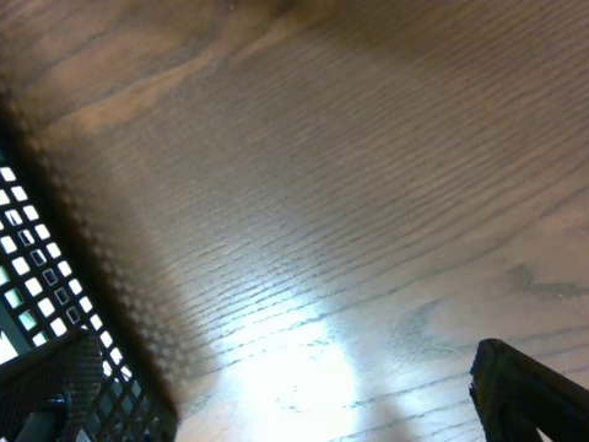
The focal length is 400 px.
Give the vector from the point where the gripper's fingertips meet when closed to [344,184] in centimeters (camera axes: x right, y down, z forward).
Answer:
(3.2, -5.6, 14.2)

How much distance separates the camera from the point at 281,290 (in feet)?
0.828

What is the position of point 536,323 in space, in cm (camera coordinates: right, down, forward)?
(15.2, 6.4, 25.3)

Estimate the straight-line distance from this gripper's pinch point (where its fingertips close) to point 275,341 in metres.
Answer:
0.172

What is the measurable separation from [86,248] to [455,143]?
23.4 cm

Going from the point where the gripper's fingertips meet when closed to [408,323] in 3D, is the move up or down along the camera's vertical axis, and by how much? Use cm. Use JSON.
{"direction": "down", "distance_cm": 3.1}

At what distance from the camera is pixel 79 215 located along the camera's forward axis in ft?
0.803

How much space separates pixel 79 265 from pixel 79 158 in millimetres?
65

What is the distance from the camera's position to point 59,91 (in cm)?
22.9

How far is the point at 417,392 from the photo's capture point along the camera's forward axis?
265mm

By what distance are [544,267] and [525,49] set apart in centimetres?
12.7

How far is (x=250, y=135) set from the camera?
0.232 m

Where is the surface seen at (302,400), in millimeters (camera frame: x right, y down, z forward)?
(5, 121, 269)

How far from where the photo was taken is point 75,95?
0.229 m

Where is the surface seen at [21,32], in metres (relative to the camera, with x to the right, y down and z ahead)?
(-0.157, -0.108, 0.222)

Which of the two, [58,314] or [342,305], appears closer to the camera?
[58,314]

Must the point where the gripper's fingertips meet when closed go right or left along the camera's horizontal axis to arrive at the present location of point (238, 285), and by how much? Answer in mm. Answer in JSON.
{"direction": "left", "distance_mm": 33}

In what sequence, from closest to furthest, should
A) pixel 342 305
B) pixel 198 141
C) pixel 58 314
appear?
pixel 58 314 < pixel 198 141 < pixel 342 305

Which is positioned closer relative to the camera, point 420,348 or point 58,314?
point 58,314

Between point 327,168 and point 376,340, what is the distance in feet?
0.378

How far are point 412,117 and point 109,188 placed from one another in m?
0.185

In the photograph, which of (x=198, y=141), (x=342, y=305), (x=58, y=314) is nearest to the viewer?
(x=58, y=314)

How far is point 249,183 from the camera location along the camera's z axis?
0.238 meters

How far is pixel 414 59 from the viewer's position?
0.724 ft

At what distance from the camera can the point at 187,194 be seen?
240 millimetres

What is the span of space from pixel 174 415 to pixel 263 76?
23.1 cm
